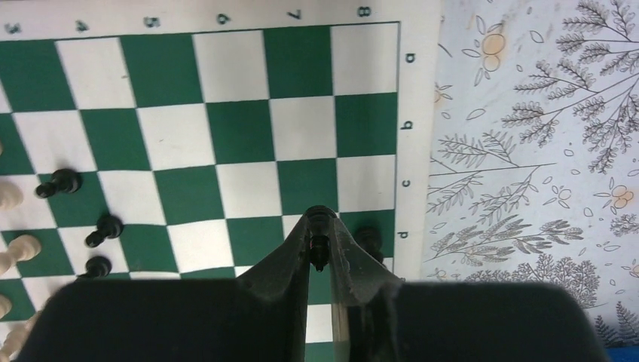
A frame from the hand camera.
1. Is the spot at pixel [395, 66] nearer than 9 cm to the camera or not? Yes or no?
No
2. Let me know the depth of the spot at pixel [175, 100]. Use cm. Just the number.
18.4
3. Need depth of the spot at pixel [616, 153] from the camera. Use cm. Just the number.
20.6
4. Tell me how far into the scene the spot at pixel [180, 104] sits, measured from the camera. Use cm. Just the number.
18.5
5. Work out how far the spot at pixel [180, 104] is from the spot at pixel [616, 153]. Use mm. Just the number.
271
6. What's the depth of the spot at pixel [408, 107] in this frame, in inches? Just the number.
7.5
